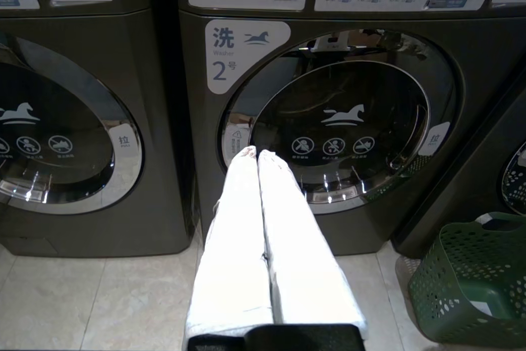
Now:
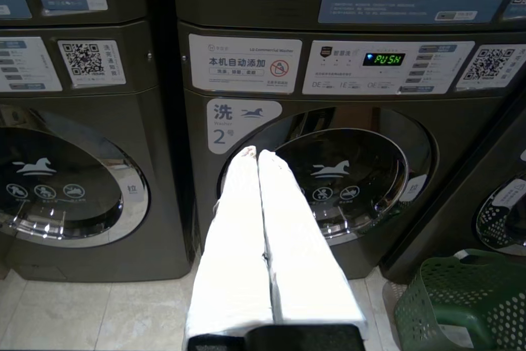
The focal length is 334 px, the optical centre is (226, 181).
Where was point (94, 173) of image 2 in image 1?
[83, 123]
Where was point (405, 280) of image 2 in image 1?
[419, 254]
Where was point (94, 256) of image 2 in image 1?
[85, 226]
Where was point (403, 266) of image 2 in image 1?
[418, 238]
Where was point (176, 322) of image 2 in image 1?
[174, 299]
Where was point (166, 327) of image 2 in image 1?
[163, 303]
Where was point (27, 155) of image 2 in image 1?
[8, 99]
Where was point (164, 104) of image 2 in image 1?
[157, 34]
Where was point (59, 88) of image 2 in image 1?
[35, 5]
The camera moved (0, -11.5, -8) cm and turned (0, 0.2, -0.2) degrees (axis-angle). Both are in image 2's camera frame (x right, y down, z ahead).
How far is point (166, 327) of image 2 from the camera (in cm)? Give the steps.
Match in image 1: (163, 303)
Lens distortion: small
With the camera's turn undone = (163, 303) rotated by (0, -0.2, 0.2) degrees = (161, 303)
Shift in y = 303 − 327 = -24 px
Pixels from centre = 303 − 181 = 122 px
Depth = (focal length × move down − pixels from centre × move ahead) ÷ shift = (334 × (-11.5) − 122 × (-8)) ÷ (-24) = (-3841 − (-976)) ÷ (-24) = -2865 ÷ (-24) = 119.4 cm
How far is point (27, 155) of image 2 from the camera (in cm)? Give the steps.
Match in image 1: (8, 99)
Lens distortion: small
With the camera's turn undone = (8, 99) rotated by (0, -0.2, 0.2) degrees = (7, 98)
Shift in y = 98 − 155 = -57 px
Pixels from centre = 98 − 181 = -83 px
Depth = (focal length × move down − pixels from centre × move ahead) ÷ shift = (334 × (-11.5) − (-83) × (-8)) ÷ (-57) = (-3841 − 664) ÷ (-57) = -4505 ÷ (-57) = 79.0 cm
